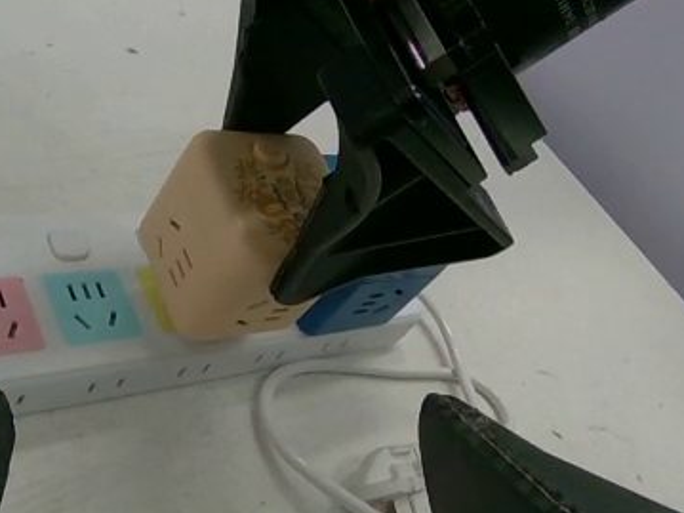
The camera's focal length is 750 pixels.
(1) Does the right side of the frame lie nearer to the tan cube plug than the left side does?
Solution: no
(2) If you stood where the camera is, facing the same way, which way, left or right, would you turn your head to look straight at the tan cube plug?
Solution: left
